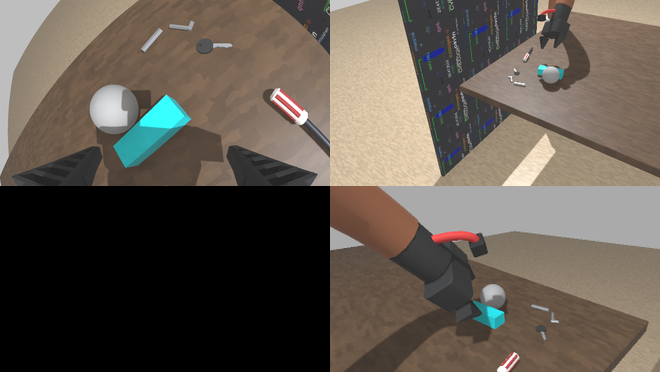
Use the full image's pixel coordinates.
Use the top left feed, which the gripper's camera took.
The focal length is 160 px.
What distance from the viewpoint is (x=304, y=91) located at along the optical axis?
5.59 inches

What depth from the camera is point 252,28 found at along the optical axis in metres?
0.190

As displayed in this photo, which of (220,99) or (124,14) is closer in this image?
(220,99)

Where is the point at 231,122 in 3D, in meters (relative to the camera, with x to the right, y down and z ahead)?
(0.077, 0.034, 0.174)

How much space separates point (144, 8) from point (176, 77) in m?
0.176

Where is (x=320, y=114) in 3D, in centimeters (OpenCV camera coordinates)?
(18.3, 2.5, 12.6)

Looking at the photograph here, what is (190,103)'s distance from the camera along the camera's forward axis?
0.202 meters

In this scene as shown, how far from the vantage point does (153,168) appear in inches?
7.79

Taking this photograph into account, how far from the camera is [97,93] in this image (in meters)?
0.189

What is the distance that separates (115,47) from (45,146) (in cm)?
32.3

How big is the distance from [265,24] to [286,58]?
0.058 m

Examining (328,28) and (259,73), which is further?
(328,28)

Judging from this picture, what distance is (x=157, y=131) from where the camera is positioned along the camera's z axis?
180mm

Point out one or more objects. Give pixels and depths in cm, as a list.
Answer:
- screwdriver [297,114]: 12.8 cm
- hex key [183,27]: 23.1 cm
- block [151,131]: 18.3 cm
- ball [114,109]: 17.7 cm

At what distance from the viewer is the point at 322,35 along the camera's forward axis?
0.304 metres

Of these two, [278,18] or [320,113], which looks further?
[278,18]

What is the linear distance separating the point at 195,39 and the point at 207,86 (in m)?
0.076

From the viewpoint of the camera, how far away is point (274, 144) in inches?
5.72
